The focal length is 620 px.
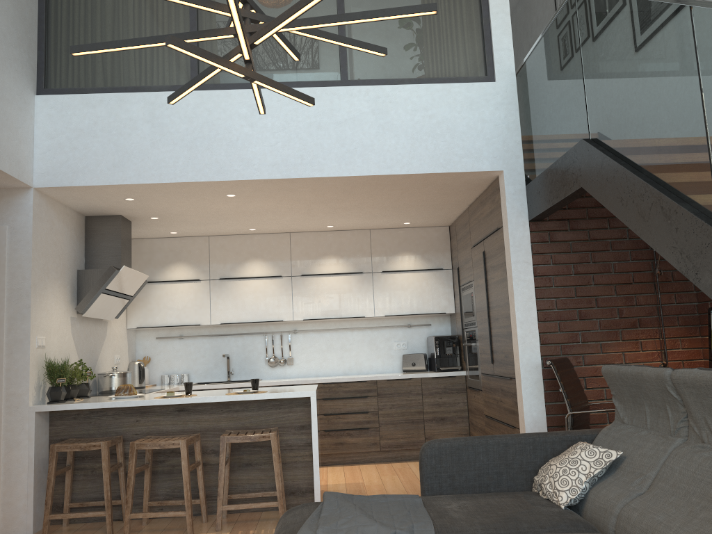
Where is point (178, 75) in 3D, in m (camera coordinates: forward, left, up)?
(4.67, 1.34, 1.45)

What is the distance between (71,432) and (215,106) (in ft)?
8.53

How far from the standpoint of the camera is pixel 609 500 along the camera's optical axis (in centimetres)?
252

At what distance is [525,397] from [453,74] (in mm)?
2488

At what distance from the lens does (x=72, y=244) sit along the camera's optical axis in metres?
5.12

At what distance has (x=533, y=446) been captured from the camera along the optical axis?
3085mm

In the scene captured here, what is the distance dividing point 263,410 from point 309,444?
0.41m

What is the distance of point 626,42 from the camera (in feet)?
10.2

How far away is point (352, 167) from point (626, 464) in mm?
2759

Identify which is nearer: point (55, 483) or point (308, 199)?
point (55, 483)

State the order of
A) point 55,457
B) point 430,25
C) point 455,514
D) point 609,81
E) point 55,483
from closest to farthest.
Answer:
point 455,514, point 609,81, point 55,457, point 55,483, point 430,25

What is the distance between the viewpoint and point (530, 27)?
7810 mm

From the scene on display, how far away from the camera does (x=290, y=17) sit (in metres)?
1.79

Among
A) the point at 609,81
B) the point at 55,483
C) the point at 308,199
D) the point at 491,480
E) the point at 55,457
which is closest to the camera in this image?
the point at 491,480

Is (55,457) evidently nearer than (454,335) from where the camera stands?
Yes

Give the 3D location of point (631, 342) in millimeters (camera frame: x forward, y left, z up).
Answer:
(4505, -2014, -551)

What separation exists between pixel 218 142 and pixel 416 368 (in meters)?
3.29

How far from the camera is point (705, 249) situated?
8.13 ft

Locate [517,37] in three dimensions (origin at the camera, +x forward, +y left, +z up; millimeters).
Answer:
(8304, -2177, 3095)

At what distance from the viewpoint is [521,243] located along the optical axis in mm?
4563

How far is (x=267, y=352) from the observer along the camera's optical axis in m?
6.74

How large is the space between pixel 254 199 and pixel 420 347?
2.73 metres

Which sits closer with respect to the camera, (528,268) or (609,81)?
(609,81)
